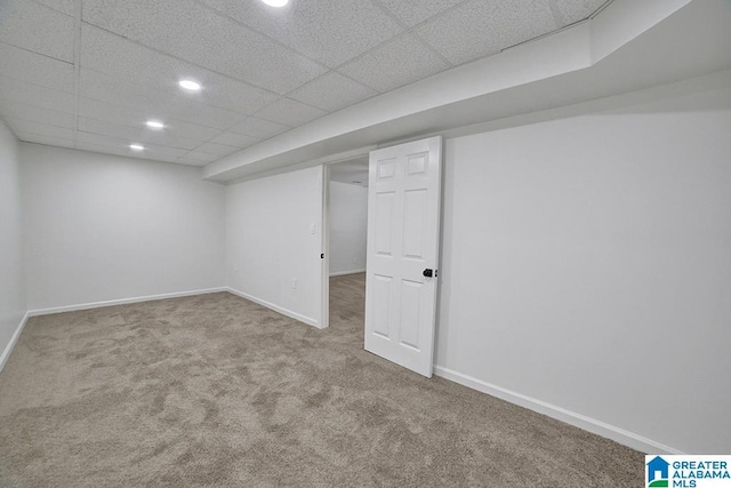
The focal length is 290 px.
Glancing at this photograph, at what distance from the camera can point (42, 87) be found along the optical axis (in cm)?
223

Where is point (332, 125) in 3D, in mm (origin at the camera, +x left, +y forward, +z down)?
(308, 2742, -1126)

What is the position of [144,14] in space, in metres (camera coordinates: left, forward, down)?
(1.10, 1.44, -1.15)

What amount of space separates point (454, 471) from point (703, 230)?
188 centimetres

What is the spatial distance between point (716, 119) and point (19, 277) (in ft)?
21.7

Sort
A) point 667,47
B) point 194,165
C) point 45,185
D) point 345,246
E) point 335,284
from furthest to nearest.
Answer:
point 345,246 → point 335,284 → point 194,165 → point 45,185 → point 667,47

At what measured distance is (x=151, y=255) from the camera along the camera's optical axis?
16.3 feet

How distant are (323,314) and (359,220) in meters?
4.69

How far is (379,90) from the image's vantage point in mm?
2256

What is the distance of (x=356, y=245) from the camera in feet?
26.9

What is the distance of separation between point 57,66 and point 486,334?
142 inches

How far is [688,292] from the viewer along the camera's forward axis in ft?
5.26

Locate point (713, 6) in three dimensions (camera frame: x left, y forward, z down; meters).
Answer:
(-1.26, 1.05, -0.86)

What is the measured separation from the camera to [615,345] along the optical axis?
1.82 meters

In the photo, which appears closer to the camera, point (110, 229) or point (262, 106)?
point (262, 106)

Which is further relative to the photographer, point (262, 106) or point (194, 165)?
point (194, 165)

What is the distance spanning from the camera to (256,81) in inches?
83.4

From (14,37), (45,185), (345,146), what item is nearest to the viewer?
(14,37)

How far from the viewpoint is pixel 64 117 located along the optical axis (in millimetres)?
2873

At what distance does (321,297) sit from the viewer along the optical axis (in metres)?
3.75

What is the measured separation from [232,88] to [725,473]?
378 cm

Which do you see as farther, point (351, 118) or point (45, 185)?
point (45, 185)

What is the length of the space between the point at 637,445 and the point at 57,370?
448 cm
